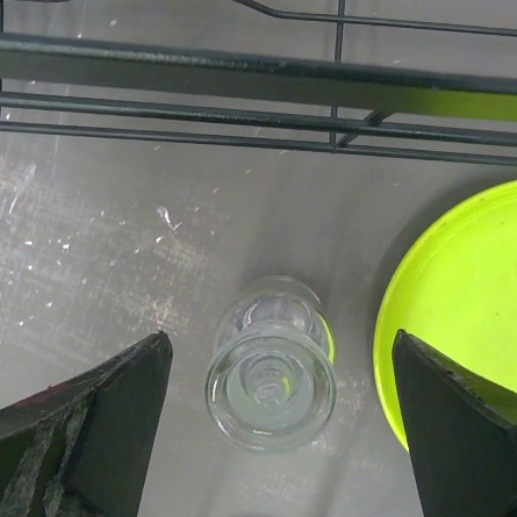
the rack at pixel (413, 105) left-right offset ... right 0.8 inches
